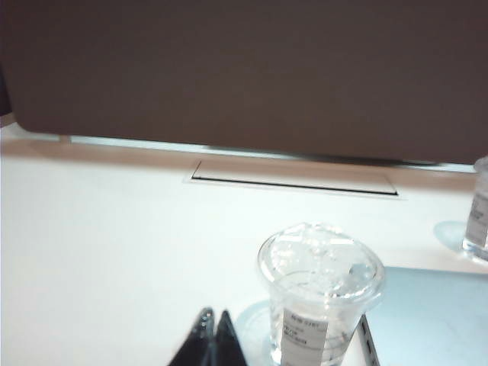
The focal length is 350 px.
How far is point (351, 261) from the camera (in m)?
0.259
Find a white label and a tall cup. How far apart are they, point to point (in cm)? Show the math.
White label: at (303, 335), depth ≈ 24.5 cm
Tall cup: at (324, 278), depth ≈ 24.3 cm
Gap in the image plane ≈ 4.3 cm
Depth gap = 24.5 − 24.3 = 0.2 cm
Straight-line distance = √(gap in the image plane² + depth gap²) = √(4.3² + 0.2²) = 4.3 cm
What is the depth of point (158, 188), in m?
0.606
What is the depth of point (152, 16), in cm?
62.2
